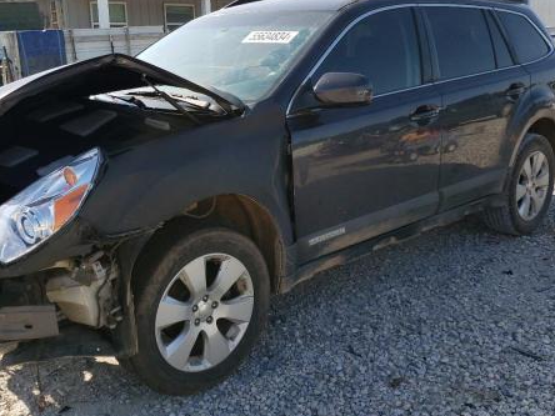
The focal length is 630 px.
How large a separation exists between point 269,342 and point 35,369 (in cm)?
128

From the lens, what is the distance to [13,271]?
2.42 metres

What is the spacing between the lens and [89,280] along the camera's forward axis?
2608 millimetres

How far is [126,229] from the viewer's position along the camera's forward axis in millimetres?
2609

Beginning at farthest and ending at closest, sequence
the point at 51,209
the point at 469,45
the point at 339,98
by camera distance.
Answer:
the point at 469,45 > the point at 339,98 > the point at 51,209

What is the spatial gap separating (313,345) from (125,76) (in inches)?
70.6

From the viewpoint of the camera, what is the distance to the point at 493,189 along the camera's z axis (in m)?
4.84

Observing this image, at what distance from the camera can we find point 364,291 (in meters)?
4.31

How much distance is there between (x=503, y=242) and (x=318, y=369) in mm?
2503

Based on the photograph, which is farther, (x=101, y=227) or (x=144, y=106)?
(x=144, y=106)

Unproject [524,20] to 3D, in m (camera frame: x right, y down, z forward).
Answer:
(2.00, -1.52, 5.25)

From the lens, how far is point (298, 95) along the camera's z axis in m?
3.34

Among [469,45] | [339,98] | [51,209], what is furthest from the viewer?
[469,45]

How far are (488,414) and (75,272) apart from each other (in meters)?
1.97

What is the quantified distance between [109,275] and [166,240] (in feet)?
1.06

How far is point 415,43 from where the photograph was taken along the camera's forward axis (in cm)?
412

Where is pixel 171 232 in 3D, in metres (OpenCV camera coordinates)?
(-0.49, 0.12, 2.92)

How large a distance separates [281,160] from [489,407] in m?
1.53

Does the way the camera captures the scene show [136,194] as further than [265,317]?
No

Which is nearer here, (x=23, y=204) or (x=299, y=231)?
(x=23, y=204)

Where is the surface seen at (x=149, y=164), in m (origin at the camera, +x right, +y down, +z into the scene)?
(-0.56, -0.19, 2.72)

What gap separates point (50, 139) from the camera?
10.6 ft

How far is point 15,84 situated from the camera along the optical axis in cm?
287
